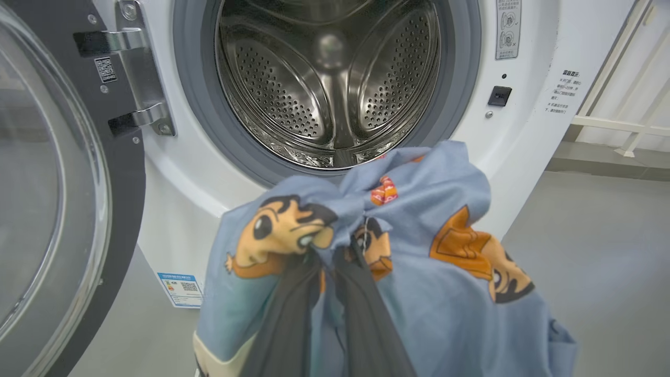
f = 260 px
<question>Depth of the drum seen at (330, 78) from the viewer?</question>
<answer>542 mm</answer>
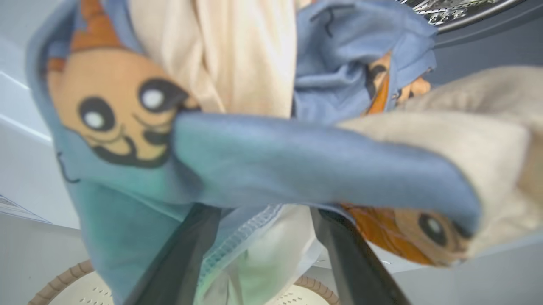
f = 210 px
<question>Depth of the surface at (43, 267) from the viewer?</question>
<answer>231 mm</answer>
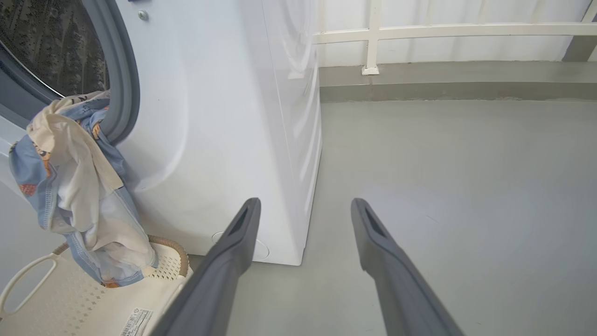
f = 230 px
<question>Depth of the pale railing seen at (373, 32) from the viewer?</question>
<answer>806 mm</answer>
